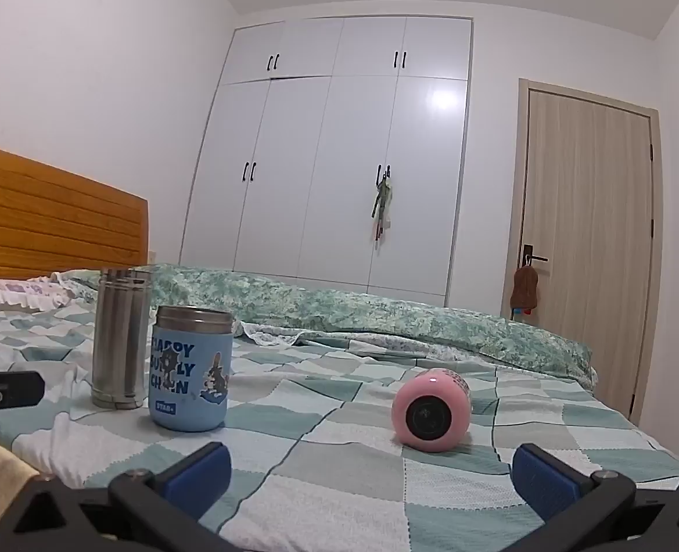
**Question:** Estimate depth: the spot at (x=416, y=317).
**Answer:** about 1.146 metres

**Question:** What's the camera's distance to the spot at (x=186, y=329)?
**Answer:** about 0.363 metres

**Question:** Find the distance between the spot at (x=161, y=47) and the spot at (x=186, y=329).
**Answer:** about 2.501 metres

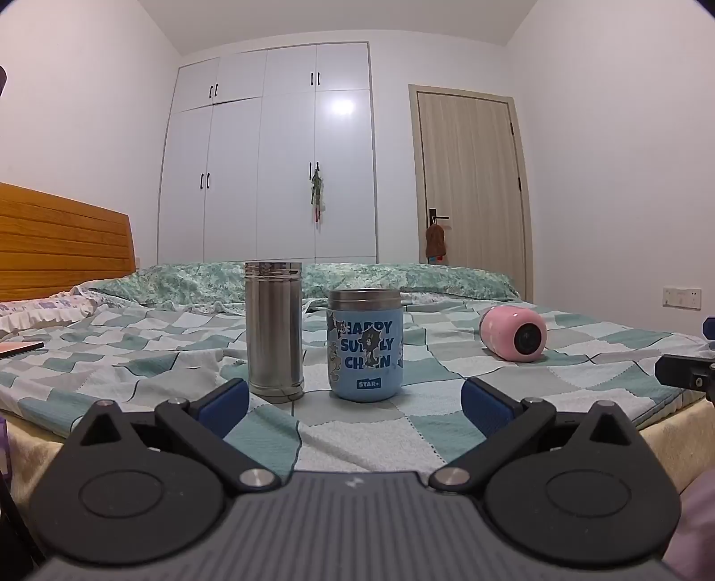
**Question:** Estimate depth: the spot at (x=130, y=374).
**Answer:** about 0.338 metres

**Question:** What's the camera's distance to the spot at (x=303, y=140)?
**Answer:** about 2.245 metres

**Question:** Find the distance between the spot at (x=85, y=176) and the spot at (x=303, y=140).
**Answer:** about 1.540 metres

